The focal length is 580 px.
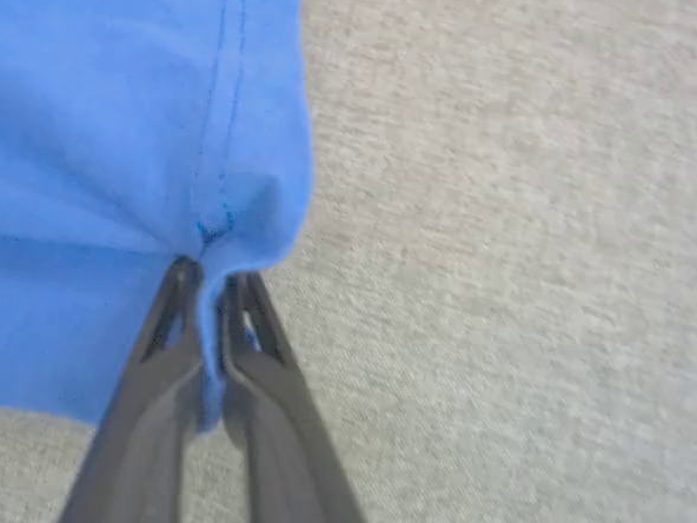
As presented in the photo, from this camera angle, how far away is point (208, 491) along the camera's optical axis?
0.461 ft

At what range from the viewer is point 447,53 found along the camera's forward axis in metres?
0.16

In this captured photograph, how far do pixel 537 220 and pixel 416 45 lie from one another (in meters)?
0.05

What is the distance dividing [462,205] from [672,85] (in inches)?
2.51

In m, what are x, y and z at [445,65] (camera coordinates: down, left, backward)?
(-0.052, -0.025, -0.161)

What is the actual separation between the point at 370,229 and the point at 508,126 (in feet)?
0.14

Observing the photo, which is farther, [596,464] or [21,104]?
[596,464]

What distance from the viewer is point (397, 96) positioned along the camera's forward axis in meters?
0.16

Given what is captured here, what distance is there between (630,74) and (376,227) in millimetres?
77

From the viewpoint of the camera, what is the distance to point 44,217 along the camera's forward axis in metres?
0.12

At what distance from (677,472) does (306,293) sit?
0.10m

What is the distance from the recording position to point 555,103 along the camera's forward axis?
0.539 ft

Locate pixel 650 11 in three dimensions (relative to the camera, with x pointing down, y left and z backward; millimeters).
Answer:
(-67, -78, -173)

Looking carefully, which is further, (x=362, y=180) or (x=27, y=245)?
(x=362, y=180)

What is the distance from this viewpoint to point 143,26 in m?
0.13

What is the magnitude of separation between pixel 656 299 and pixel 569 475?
1.85 inches

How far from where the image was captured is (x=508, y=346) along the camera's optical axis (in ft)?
0.51

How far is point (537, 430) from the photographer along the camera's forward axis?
6.14 inches

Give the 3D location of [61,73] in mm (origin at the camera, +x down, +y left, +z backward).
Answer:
(-45, 68, -126)

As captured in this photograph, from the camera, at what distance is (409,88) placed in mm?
159
